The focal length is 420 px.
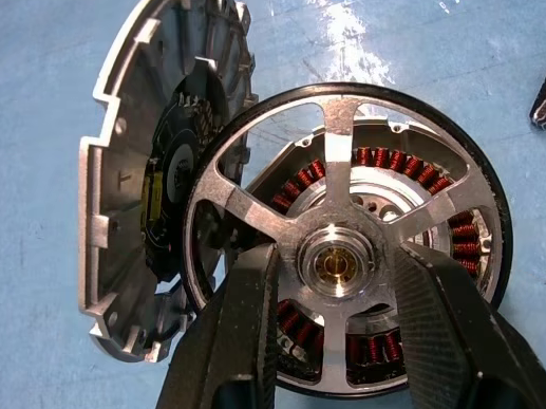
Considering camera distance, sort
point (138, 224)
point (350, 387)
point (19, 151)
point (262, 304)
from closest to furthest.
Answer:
1. point (262, 304)
2. point (138, 224)
3. point (350, 387)
4. point (19, 151)

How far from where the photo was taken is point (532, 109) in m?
0.163

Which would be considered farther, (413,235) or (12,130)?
(12,130)

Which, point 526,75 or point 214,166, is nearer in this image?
point 214,166

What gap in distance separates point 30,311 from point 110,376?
2.41 inches

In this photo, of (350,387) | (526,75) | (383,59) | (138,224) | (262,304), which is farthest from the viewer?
(383,59)

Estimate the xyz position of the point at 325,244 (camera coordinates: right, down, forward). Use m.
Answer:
(0.012, 0.010, 0.098)

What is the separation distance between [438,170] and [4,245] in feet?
0.746

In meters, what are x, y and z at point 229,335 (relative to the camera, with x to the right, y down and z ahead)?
(-0.007, 0.021, 0.067)

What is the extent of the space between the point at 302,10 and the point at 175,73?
15.2 centimetres

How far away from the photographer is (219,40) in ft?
0.374

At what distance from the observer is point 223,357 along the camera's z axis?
2.52 inches

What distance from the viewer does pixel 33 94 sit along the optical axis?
0.279 m

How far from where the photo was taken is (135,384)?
0.179 m

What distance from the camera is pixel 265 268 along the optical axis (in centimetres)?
8.3

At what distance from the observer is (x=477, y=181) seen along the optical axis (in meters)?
0.124

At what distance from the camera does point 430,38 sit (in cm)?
19.6

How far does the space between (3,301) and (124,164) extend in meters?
0.182

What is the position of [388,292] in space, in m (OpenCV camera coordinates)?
(0.030, 0.023, 0.107)

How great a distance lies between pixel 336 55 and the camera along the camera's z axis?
0.210 meters

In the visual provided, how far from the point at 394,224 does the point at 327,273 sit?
2.1 cm

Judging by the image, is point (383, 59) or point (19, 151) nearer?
point (383, 59)

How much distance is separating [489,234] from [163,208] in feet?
0.338
